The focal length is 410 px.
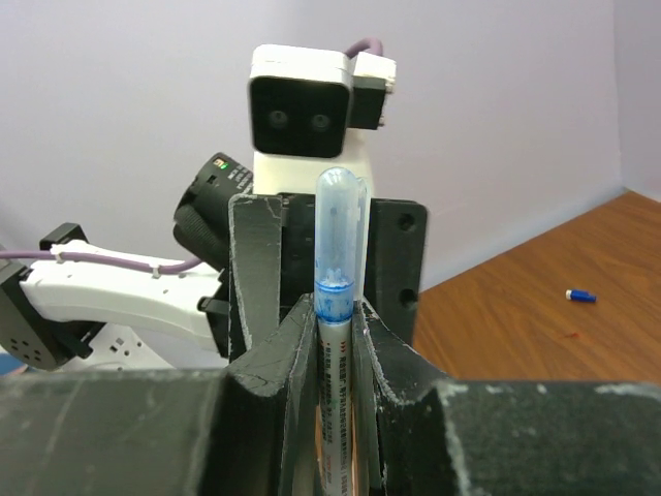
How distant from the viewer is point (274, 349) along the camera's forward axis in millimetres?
94

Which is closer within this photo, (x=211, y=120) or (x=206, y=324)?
(x=206, y=324)

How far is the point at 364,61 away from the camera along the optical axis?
0.580 feet

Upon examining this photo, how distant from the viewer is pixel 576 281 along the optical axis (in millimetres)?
649

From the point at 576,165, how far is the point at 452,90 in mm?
301

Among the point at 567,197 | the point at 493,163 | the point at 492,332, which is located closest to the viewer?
the point at 492,332

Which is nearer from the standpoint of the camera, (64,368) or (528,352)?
(64,368)

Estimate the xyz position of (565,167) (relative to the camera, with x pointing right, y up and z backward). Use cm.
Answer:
(42.6, 16.2, -75.6)

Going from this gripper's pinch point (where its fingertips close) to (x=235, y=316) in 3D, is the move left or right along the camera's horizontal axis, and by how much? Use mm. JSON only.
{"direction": "left", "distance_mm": 40}

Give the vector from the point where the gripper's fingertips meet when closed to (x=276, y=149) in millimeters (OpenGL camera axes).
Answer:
(-27, 66, -36)

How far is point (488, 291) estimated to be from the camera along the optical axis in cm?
71.5

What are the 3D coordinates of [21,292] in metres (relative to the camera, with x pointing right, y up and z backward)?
(-0.275, -0.033, -0.348)

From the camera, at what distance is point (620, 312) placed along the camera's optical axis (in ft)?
1.878

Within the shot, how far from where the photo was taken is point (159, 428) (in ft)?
0.104

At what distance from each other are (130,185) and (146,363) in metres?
0.303

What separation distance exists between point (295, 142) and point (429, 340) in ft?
1.853

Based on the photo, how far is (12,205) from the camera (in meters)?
0.604

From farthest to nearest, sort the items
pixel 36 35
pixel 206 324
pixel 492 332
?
pixel 492 332
pixel 36 35
pixel 206 324

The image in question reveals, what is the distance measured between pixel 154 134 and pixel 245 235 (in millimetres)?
517

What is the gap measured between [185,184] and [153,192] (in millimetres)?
52

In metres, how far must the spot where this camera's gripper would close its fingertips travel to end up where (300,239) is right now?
0.034

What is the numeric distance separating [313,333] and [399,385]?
0.040 meters

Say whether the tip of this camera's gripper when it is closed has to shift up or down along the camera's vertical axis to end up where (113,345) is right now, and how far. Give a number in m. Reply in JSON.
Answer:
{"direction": "down", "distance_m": 0.078}

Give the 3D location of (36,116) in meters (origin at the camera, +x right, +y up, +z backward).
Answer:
(-0.415, 0.190, -0.552)

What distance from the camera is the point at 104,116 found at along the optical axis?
22.34 inches

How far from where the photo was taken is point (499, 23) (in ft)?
2.024
